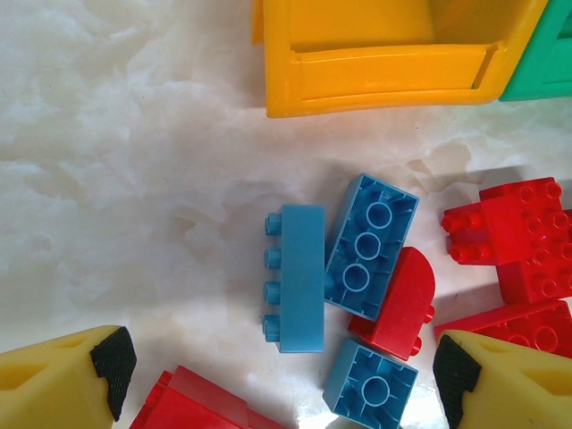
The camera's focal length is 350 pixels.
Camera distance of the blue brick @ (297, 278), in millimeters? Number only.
150
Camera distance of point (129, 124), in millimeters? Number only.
181
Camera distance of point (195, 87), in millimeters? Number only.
188
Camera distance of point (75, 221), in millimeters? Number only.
172
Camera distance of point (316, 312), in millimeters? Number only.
149
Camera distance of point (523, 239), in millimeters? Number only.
167
